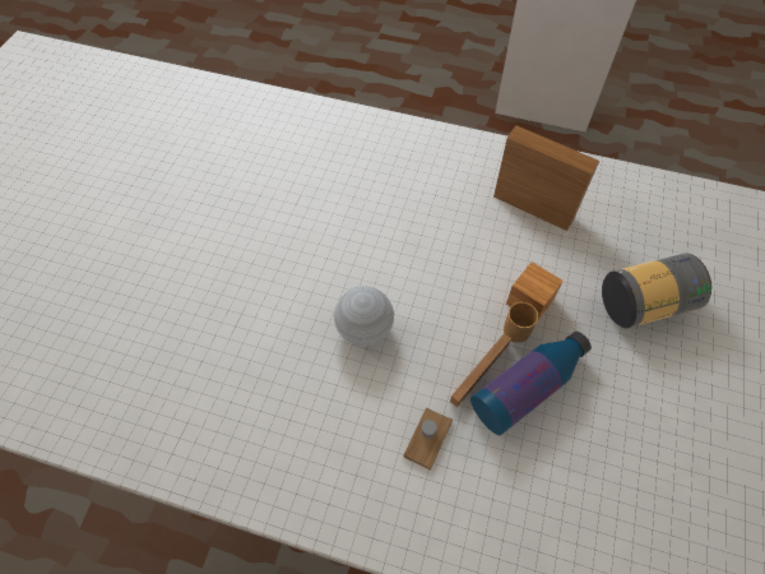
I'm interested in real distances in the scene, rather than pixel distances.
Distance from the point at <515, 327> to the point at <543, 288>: 2.5 inches
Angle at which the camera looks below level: 59 degrees
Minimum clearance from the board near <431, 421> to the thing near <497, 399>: 1.1 inches
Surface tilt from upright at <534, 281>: 90 degrees
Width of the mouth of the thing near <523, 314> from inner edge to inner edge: 1.3 inches
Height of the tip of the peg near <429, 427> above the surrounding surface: 0.6 inches
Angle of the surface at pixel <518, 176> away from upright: 0 degrees
